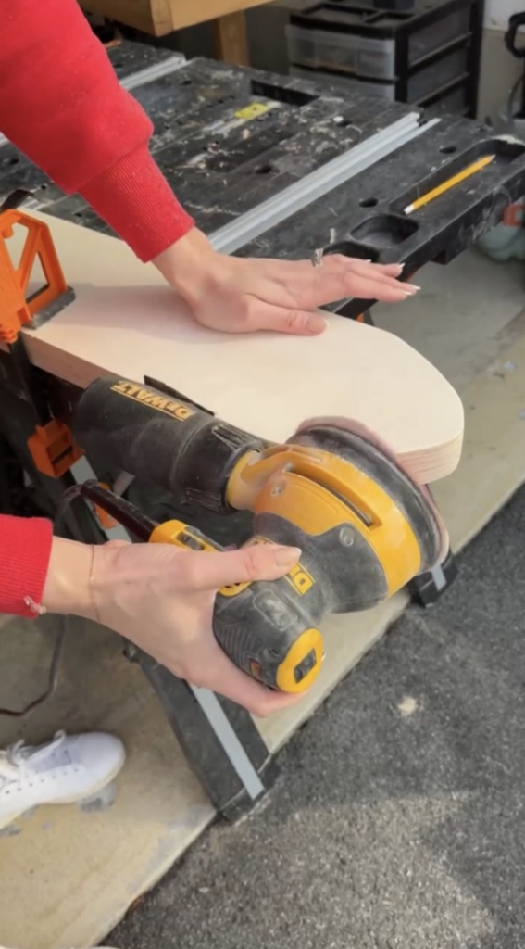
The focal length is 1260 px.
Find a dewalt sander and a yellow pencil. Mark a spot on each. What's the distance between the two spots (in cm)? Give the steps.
Dewalt sander: pixel (284, 505), depth ≈ 85.6 cm
Yellow pencil: pixel (449, 184), depth ≈ 119.8 cm
Gap in the image plane ≈ 33.8 cm
Depth gap = 119.8 - 85.6 = 34.2 cm
Distance = √(gap in the image plane² + depth gap²) = √(33.8² + 34.2²) = 48.1 cm
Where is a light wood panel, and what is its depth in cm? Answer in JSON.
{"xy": [243, 363], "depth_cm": 101.4}
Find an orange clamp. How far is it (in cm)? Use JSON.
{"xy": [53, 448], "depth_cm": 116.1}
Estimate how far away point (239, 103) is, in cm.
143.2
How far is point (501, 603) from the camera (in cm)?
157.8
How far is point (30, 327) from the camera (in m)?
1.078
